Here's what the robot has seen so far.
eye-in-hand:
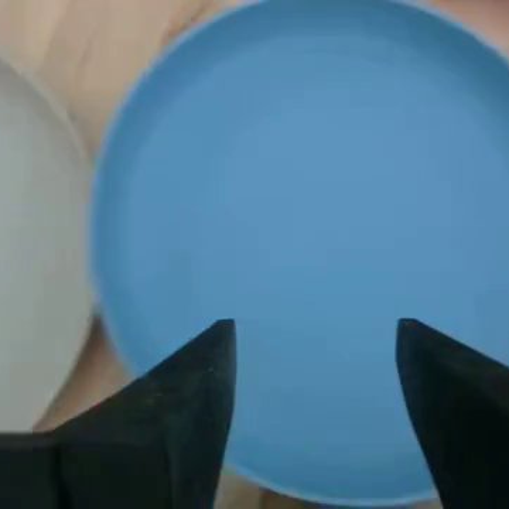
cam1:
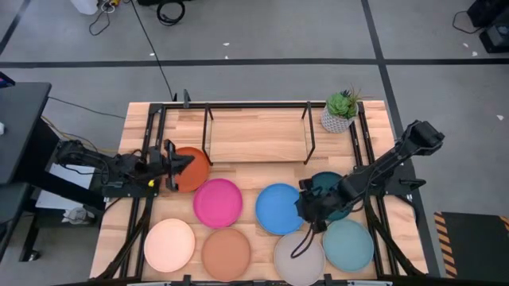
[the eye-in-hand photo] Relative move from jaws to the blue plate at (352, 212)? Right: 0.022 meters, up: 0.003 meters and forward: 0.101 meters.
